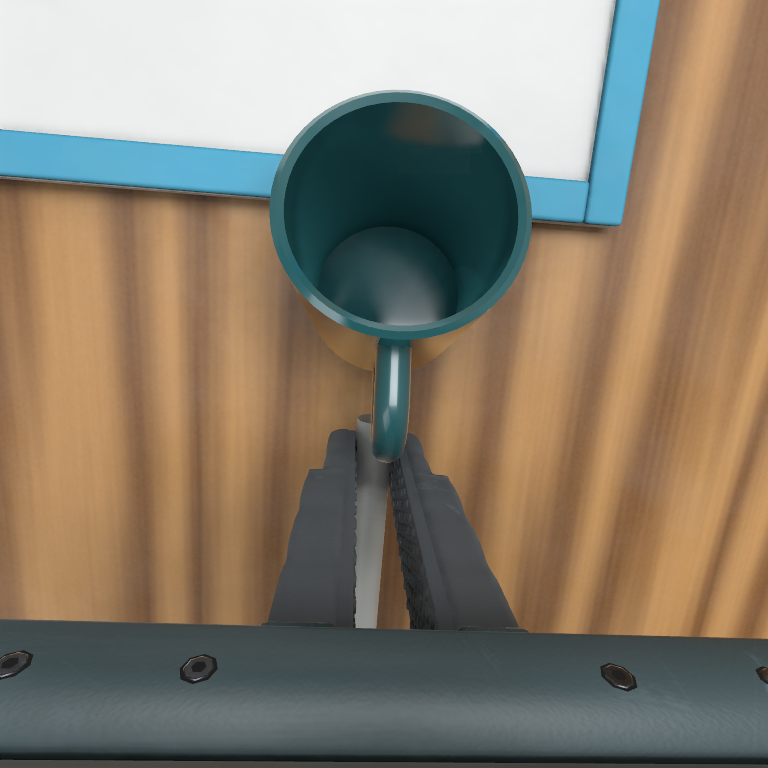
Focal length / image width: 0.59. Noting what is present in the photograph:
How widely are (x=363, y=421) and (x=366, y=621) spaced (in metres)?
0.093

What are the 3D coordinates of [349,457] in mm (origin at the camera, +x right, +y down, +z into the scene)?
(-13, 27, 171)

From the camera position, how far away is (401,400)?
0.455 ft

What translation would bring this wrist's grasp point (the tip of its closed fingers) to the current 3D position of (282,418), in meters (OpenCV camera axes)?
(-0.047, -0.014, 0.034)

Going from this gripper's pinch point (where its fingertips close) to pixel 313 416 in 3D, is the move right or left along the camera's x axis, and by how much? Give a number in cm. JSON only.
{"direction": "left", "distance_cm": 3.1}

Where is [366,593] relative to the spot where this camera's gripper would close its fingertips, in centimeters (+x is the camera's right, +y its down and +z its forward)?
(-0.3, 6.1, 0.3)

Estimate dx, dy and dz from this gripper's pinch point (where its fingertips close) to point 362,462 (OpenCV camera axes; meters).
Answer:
(-0.004, 0.001, -0.008)

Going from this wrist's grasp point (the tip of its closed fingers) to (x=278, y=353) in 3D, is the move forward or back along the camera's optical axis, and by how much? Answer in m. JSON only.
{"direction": "forward", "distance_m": 0.026}

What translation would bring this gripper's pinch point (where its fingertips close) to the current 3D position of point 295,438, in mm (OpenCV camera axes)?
(-41, -4, 36)

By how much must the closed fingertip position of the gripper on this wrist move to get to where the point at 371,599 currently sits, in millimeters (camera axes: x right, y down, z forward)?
(-1, 65, 5)

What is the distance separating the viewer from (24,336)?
223 millimetres

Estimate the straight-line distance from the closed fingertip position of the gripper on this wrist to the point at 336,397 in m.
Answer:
0.045

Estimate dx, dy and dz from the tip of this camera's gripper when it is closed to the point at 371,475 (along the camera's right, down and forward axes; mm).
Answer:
(0, 7, -8)

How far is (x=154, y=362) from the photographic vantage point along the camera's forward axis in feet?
0.753

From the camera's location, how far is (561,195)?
21.0 cm

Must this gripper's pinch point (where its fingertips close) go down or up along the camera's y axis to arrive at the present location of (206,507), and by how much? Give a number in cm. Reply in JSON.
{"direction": "down", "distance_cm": 3.3}

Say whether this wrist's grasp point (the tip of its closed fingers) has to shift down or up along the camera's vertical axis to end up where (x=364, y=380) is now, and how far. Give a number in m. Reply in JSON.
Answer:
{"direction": "up", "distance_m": 0.034}

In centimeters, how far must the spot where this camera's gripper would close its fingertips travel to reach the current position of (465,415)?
6.3
